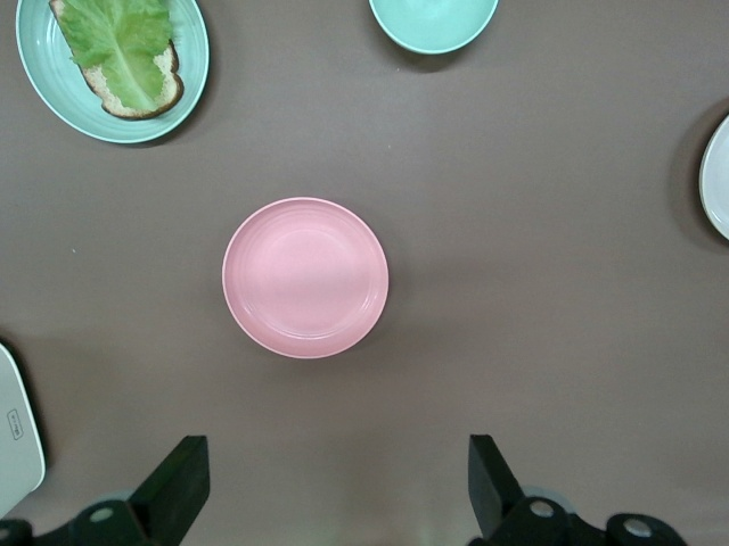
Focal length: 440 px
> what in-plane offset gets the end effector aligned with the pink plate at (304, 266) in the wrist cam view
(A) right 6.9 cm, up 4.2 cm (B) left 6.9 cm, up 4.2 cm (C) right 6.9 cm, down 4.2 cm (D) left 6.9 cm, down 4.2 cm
B
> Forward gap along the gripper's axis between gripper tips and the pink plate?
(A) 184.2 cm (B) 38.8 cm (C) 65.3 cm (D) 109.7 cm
B
